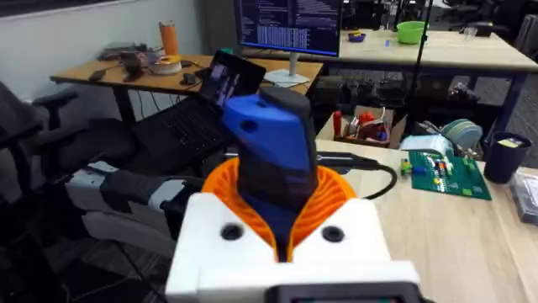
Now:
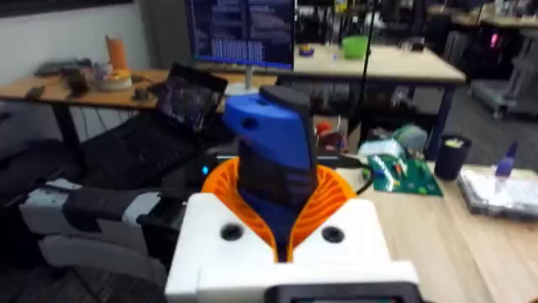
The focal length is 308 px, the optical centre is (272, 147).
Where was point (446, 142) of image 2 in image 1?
[501, 142]
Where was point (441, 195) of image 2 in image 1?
[489, 199]
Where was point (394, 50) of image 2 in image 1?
[455, 36]
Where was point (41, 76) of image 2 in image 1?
[103, 60]
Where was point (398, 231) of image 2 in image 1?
[433, 233]
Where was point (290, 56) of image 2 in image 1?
[335, 43]
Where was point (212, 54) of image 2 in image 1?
[257, 40]
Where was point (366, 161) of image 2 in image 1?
[405, 157]
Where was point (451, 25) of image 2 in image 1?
[529, 7]
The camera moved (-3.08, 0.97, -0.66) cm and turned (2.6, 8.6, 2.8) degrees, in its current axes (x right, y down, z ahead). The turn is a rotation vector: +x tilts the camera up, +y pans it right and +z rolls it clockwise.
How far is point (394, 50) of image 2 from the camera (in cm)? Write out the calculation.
Match in image 1: (455, 36)
Lens distortion: small
With the camera's turn undone = (455, 36) rotated by (-2.6, -8.6, -2.8) degrees = (390, 52)
Parallax in x = 390 - 394 = -4 px, too small to triangulate
Depth ≈ 281.0 cm
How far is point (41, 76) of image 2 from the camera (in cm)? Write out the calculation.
Match in image 1: (103, 60)
Lens distortion: small
With the camera's turn undone = (103, 60) rotated by (-2.6, -8.6, -2.8) degrees = (35, 77)
Parallax in x = 35 - 41 = -6 px, too small to triangulate
Depth ≈ 210.1 cm
